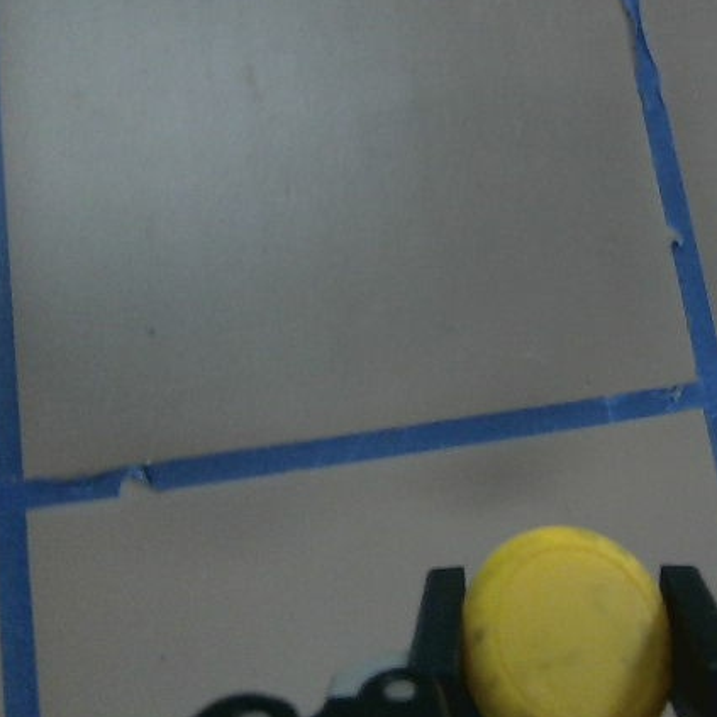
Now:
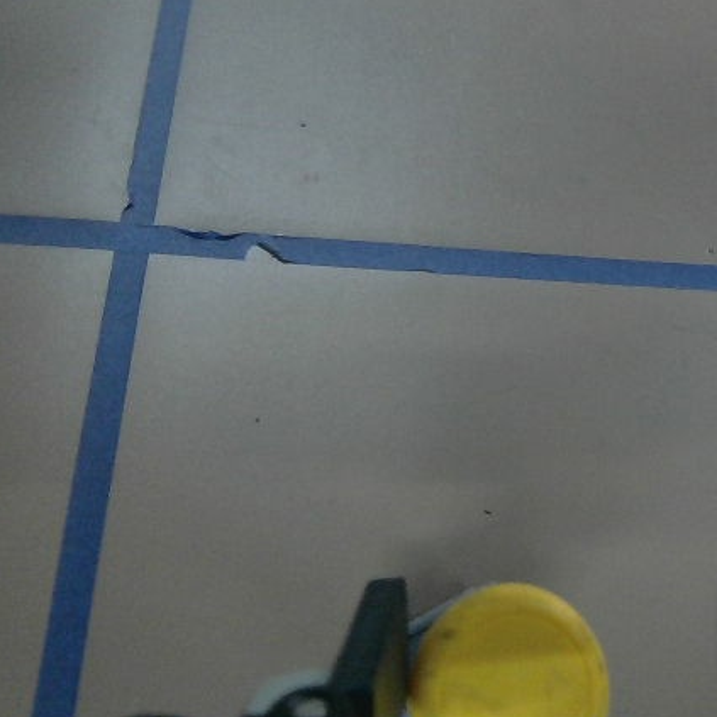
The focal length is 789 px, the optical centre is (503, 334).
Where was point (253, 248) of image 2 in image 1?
[126, 482]
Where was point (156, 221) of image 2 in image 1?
[25, 476]
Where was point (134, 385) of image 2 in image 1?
[42, 650]
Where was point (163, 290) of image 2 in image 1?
[48, 546]
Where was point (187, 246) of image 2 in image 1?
[61, 495]
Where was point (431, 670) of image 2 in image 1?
moved
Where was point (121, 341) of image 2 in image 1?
[20, 608]
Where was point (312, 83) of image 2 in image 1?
[154, 277]
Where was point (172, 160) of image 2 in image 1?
[28, 400]
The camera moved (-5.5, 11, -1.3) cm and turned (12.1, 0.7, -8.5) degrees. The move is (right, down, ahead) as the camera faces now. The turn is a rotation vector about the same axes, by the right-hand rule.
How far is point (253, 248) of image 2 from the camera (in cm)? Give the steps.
Match in image 1: (126, 482)
Lens distortion: small
Without the rotation = (126, 482) rotated by (-12.1, -0.7, 8.5) degrees = (60, 601)
Shift in y = 601 - 248 = 353 px
Pixels from centre = 601 - 334 = 267 px
Depth = (focal length * move down - pixels from centre * move ahead) / shift = (789 * 11 - 267 * (-1.3)) / 353 = (8679 - (-347.1)) / 353 = 9026.1 / 353 = 25.6 cm
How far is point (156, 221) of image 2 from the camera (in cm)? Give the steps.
Match in image 1: (25, 476)
Lens distortion: small
Without the rotation = (25, 476) rotated by (-12.1, -0.7, 8.5) degrees = (-44, 579)
Shift in y = 579 - 221 = 358 px
Pixels from centre = 579 - 334 = 245 px
Depth = (focal length * move down - pixels from centre * move ahead) / shift = (789 * 11 - 245 * (-1.3)) / 358 = (8679 - (-318.5)) / 358 = 8997.5 / 358 = 25.1 cm
